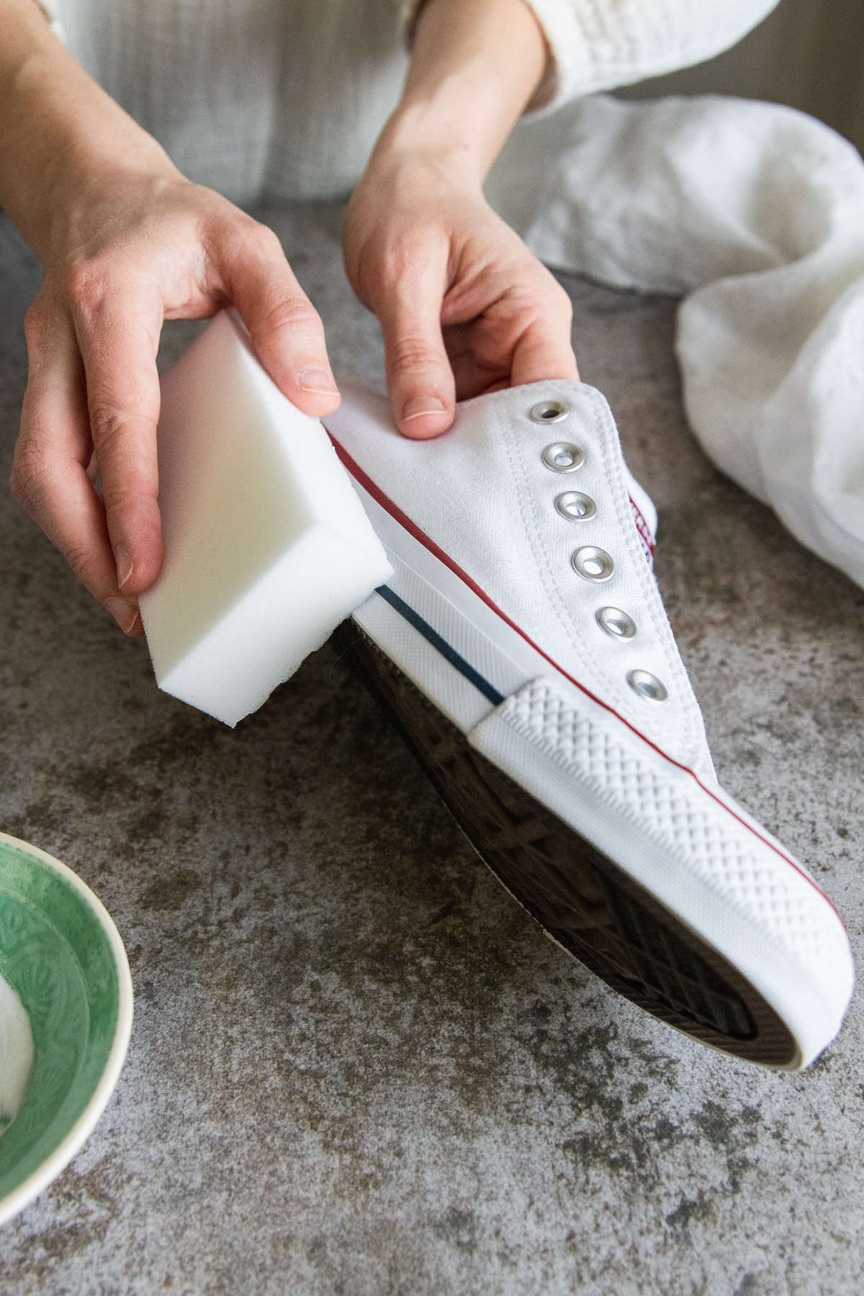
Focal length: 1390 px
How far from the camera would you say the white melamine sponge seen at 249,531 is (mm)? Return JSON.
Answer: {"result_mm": 378}
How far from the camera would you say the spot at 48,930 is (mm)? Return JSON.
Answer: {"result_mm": 355}
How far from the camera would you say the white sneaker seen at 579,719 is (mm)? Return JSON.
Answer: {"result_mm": 366}
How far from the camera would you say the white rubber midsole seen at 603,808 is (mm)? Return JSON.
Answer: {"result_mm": 353}
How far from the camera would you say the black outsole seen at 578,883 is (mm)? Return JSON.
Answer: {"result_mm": 359}
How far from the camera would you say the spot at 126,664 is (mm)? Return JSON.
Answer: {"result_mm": 476}
